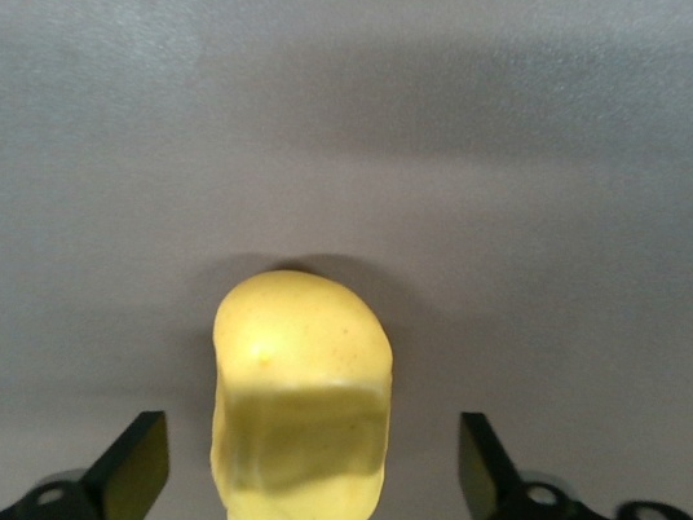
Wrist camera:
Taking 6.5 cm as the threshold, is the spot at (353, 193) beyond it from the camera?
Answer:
Yes
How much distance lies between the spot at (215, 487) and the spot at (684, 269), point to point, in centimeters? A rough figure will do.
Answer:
I'd say 18 cm.
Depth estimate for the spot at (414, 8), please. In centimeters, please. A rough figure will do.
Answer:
About 13 cm from the camera.
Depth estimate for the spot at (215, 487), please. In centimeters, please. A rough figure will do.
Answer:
It's 19 cm away.
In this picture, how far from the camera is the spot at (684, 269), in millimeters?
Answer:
About 155 mm.
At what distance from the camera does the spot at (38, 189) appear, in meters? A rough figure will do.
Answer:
The spot at (38, 189) sits about 0.15 m away.
